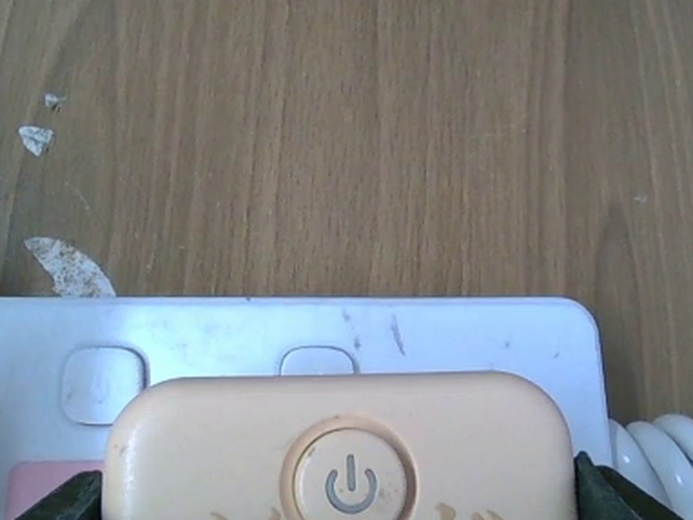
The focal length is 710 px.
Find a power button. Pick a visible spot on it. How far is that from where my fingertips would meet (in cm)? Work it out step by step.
Where the fingertips would meet: pixel (345, 511), depth ≈ 9.6 cm
Power button: pixel (349, 473), depth ≈ 7.9 cm
Ahead = object depth - fingertip depth = 7.9 - 9.6 = -1.7 cm
Right of the fingertips ≈ 0.0 cm
Down from the fingertips ≈ -1.0 cm
Distance = sqrt(ahead^2 + right^2 + down^2) = sqrt((-1.7)^2 + 0.0^2 + (-1.0)^2) = 2.0 cm
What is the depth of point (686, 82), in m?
0.206
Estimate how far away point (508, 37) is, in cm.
20.5
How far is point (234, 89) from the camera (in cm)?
19.3
